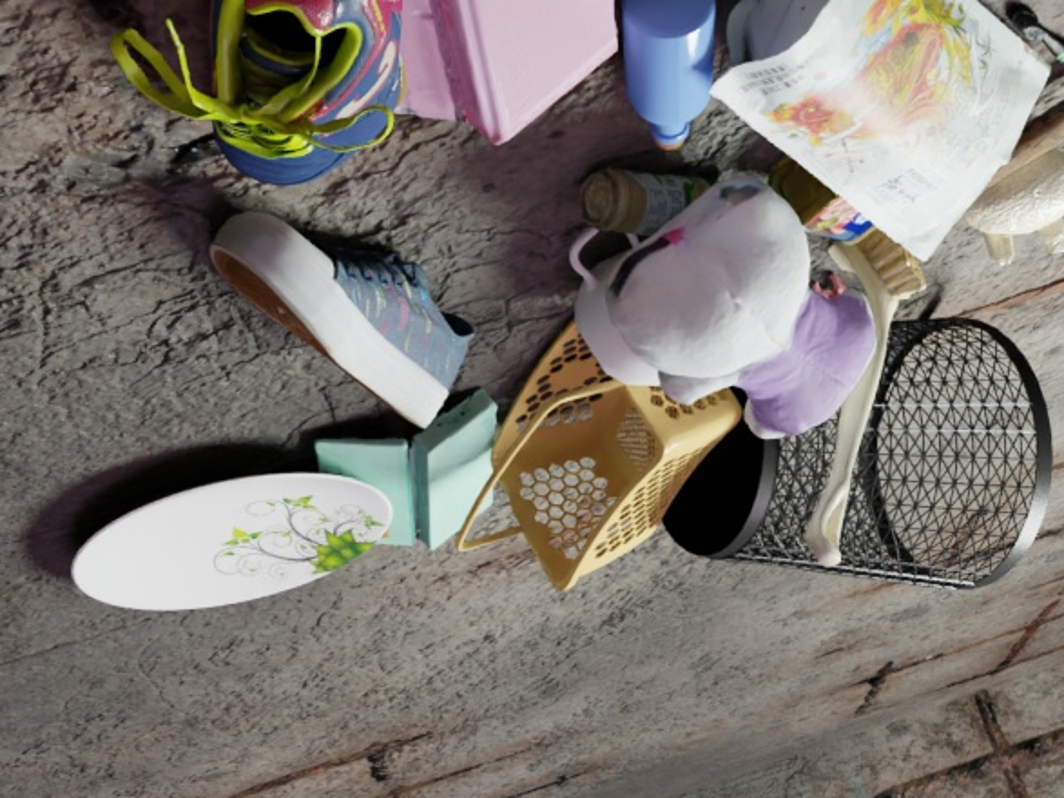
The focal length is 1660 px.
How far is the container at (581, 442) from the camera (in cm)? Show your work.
Edges: (571, 324), (471, 551)
Real span ≈ 17.6 cm
Span in pixels = √((571 - 471)² + (551 - 324)²) = 248 px
Depth = focal length · real span / span in pixels = 1660 · 17.6 / 248 = 117.8 cm
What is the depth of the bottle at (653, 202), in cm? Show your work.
Edges: (583, 180), (704, 191)
Real span ≈ 7.5 cm
Span in pixels = √((704 - 583)² + (191 - 180)²) = 121 px
Depth = focal length · real span / span in pixels = 1660 · 7.5 / 121 = 102.9 cm
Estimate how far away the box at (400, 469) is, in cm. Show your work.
Edges: (317, 468), (498, 411)
Real span ≈ 14.3 cm
Span in pixels = √((498 - 317)² + (468 - 411)²) = 190 px
Depth = focal length · real span / span in pixels = 1660 · 14.3 / 190 = 124.9 cm
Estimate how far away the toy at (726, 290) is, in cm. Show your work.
Edges: (657, 230), (817, 426)
Real span ≈ 15.6 cm
Span in pixels = √((817 - 657)² + (426 - 230)²) = 253 px
Depth = focal length · real span / span in pixels = 1660 · 15.6 / 253 = 102.4 cm
